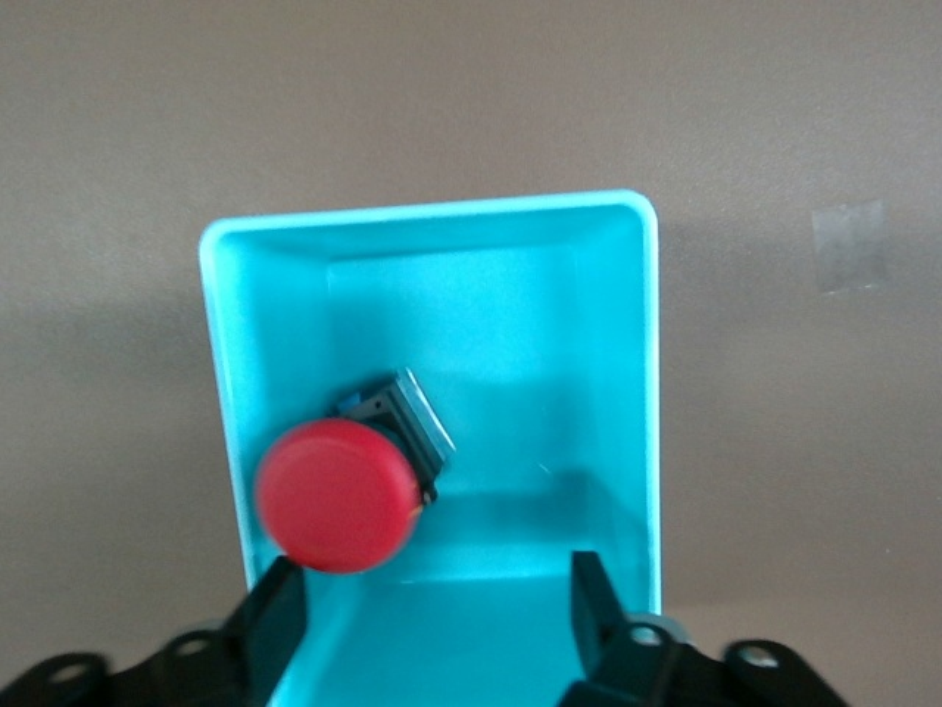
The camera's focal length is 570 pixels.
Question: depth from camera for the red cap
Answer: Around 0.132 m.

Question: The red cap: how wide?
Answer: 0.036 m wide.

